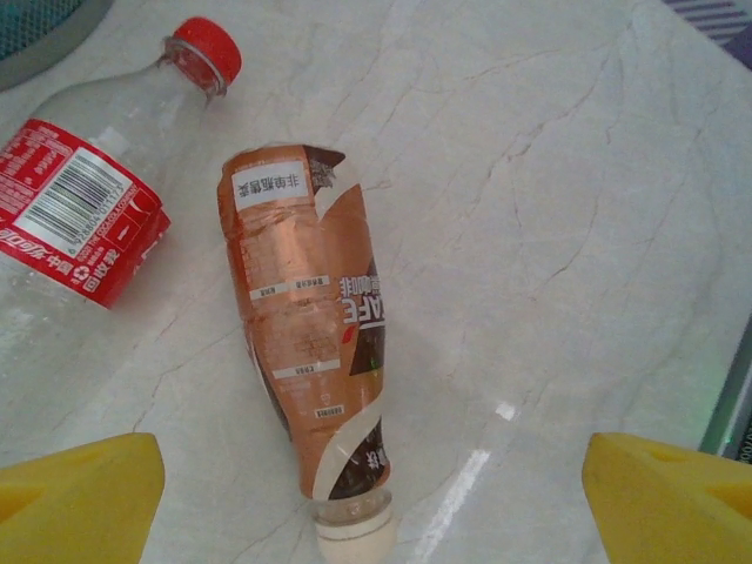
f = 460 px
(1) If the brown bottle at 311,364 is struck on the side facing toward the red-label bottle at 71,223, which way does it get knocked from the camera's view, right or left?
Solution: Right
(2) If the brown bottle at 311,364 drifted to the right in the image, would it gain clearance from the red-label bottle at 71,223?
Solution: Yes
(3) If this photo were flipped upside down, would the red-label bottle at 71,223 appear above the brown bottle at 311,364?
Solution: No
